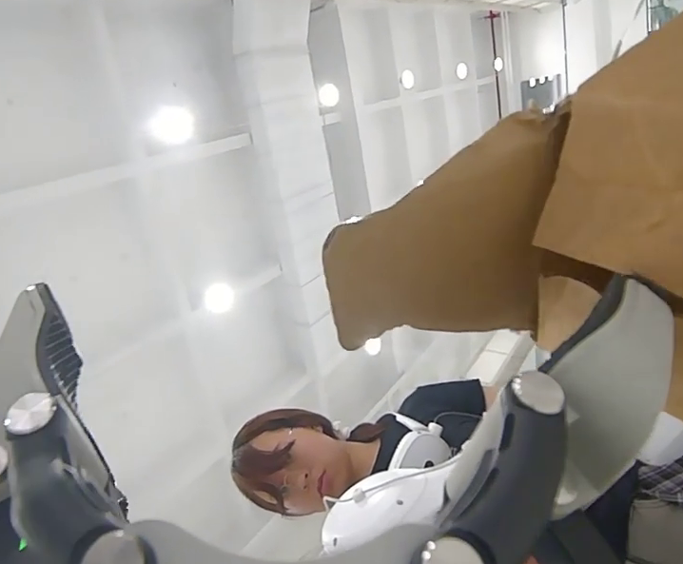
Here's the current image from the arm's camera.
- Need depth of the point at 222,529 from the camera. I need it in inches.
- 163.3 inches
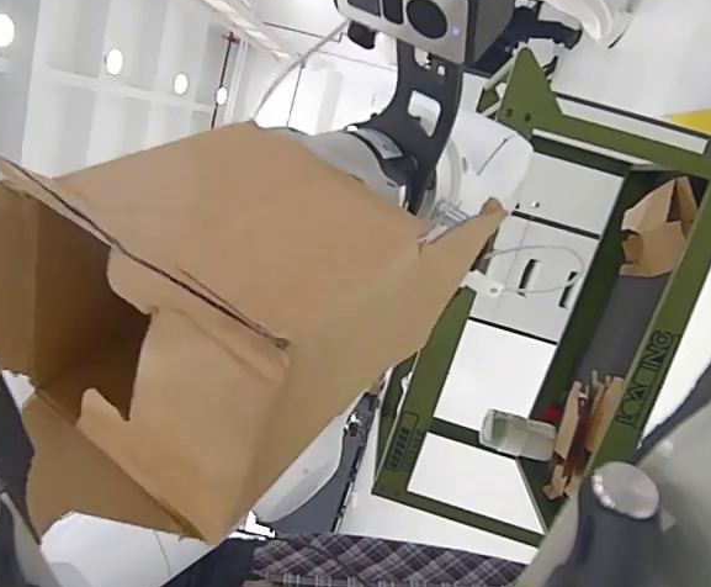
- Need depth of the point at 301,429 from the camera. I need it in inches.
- 6.3 inches
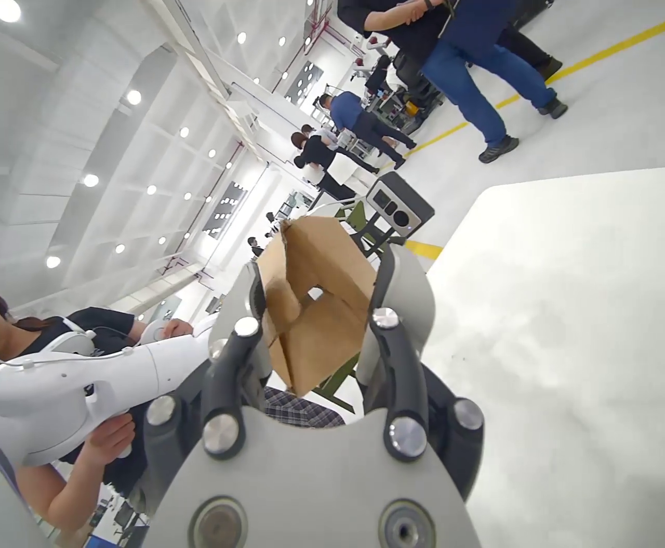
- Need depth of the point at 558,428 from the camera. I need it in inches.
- 9.2 inches
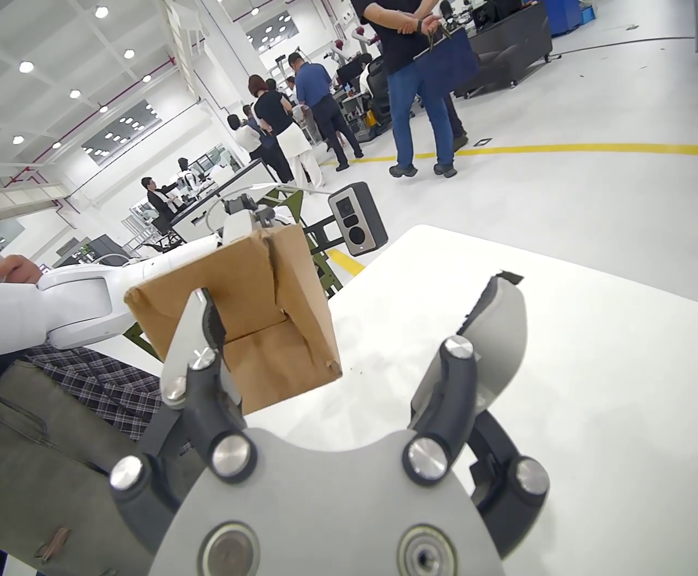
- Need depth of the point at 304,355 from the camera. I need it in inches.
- 5.4 inches
